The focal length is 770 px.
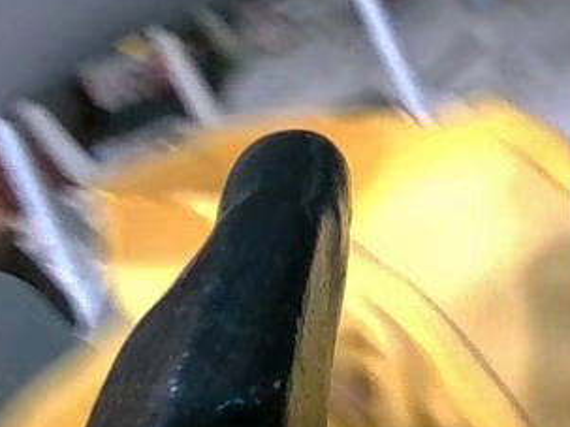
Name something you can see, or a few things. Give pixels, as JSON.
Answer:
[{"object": "yellow garment", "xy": [446, 172]}]

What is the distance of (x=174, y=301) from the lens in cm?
6.9

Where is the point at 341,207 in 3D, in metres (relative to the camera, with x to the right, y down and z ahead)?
(0.007, -0.001, 0.093)

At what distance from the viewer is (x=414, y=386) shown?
140 mm

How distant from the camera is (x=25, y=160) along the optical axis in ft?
2.849

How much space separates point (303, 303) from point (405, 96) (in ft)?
2.496

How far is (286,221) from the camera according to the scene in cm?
7.5

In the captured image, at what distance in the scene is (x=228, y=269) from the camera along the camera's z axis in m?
0.068

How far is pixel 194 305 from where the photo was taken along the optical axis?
0.066 m

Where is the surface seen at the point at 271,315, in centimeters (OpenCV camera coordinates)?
(-0.1, 0.8, 6.5)

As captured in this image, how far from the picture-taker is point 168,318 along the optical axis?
0.220 feet

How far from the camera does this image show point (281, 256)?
0.070 meters
